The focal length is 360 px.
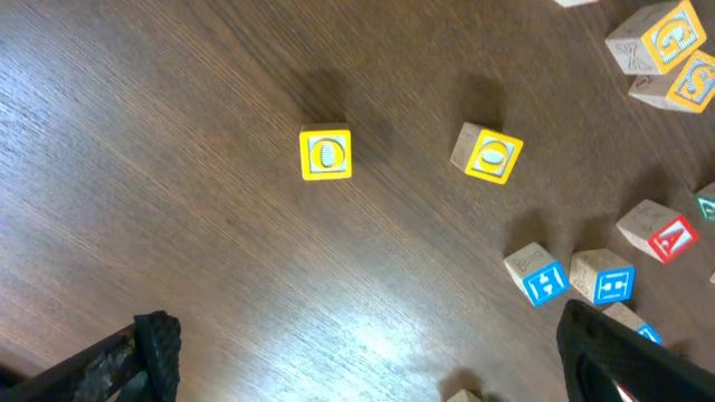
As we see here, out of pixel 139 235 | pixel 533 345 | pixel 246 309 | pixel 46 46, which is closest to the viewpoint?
pixel 46 46

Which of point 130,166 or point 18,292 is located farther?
point 18,292

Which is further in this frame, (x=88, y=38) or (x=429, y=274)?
(x=429, y=274)

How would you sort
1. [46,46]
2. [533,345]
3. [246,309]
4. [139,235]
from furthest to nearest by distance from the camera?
[533,345]
[246,309]
[139,235]
[46,46]

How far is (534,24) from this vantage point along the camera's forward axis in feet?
0.76

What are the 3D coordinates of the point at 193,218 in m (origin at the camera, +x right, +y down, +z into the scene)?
(-0.117, 0.012, 0.259)

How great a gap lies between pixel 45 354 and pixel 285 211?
232 millimetres

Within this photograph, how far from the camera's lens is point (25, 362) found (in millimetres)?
290

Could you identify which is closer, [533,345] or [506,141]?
[506,141]

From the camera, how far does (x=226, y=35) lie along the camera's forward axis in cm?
21.9

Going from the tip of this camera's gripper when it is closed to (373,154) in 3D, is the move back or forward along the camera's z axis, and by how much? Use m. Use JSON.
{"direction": "forward", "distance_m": 0.158}

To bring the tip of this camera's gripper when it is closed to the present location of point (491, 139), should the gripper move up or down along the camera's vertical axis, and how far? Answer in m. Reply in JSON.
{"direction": "up", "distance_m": 0.073}

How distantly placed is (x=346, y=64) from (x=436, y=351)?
0.824 feet

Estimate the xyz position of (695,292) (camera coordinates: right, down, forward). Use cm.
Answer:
(30.4, 8.1, 32.4)

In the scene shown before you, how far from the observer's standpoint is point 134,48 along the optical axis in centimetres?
21.7

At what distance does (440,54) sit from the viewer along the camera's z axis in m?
0.23

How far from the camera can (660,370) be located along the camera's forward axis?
0.06m

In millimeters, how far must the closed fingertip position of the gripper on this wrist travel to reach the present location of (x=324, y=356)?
243

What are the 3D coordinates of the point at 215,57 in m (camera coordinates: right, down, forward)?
(-0.088, -0.089, 0.223)

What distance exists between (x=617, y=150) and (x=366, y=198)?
190mm

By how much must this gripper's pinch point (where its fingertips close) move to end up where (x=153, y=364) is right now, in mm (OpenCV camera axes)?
(-45, 3, -15)

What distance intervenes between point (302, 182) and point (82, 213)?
6.10 inches

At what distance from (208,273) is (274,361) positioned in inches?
3.91

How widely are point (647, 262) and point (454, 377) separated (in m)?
0.20

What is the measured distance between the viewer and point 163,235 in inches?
10.29

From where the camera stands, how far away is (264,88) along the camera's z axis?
0.23 metres

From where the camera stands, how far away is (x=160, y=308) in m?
0.28
